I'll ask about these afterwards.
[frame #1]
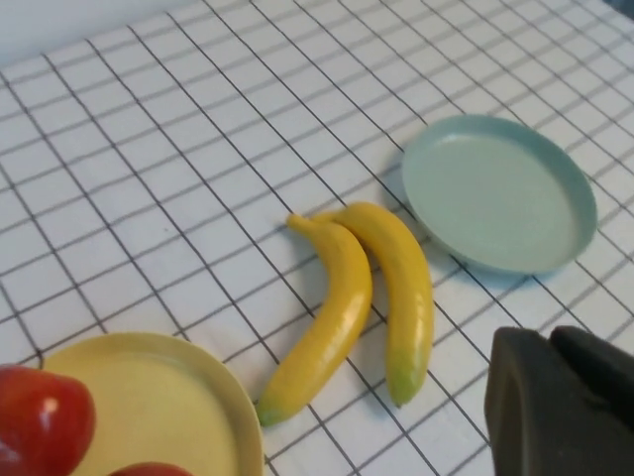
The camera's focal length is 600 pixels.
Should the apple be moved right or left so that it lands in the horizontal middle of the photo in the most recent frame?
right
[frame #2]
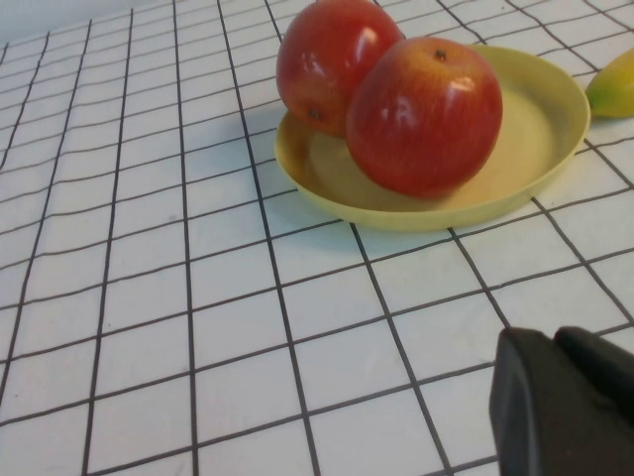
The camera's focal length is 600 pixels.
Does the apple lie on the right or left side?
right
